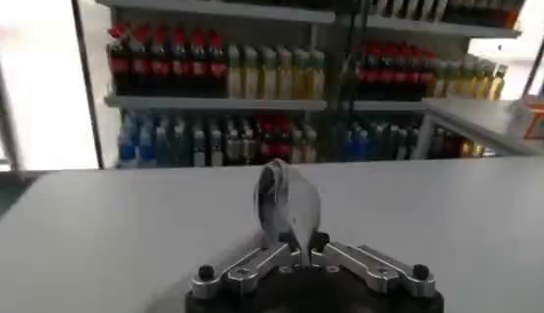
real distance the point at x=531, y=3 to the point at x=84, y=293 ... 9 feet
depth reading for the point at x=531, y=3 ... 6 feet
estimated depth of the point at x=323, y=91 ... 5 feet
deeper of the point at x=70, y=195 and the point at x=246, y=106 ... The point at x=246, y=106
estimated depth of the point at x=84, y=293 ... 1 foot
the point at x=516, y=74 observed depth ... 7 feet
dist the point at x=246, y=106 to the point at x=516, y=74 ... 6 feet
